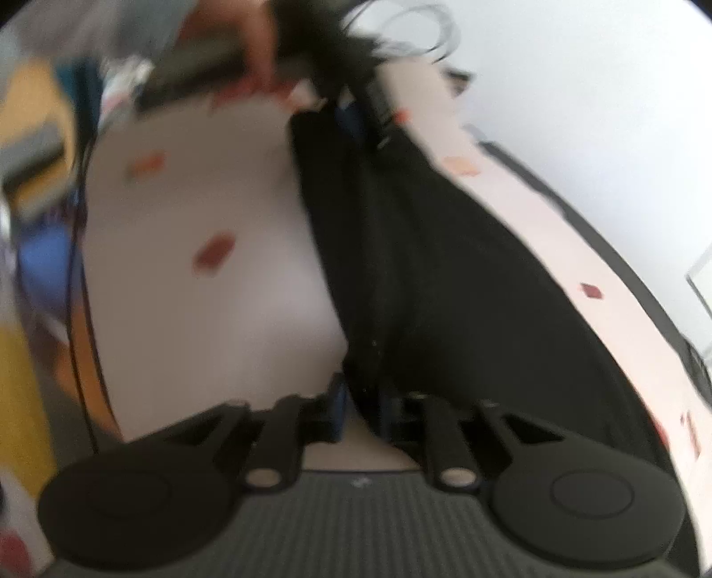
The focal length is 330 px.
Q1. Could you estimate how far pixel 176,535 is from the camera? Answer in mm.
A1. 37 millimetres

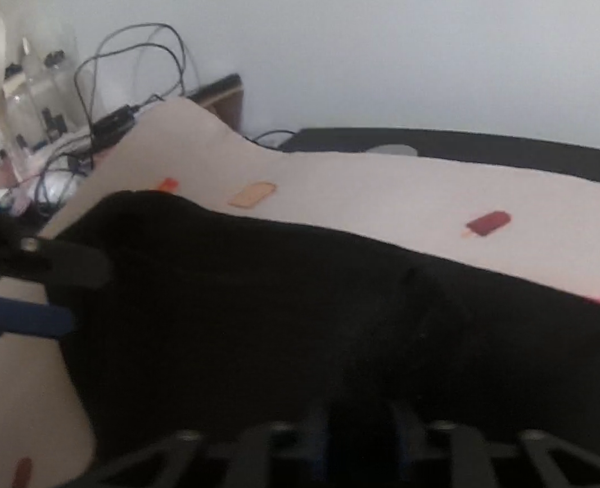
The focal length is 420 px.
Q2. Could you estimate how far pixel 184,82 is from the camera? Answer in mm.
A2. 613 millimetres

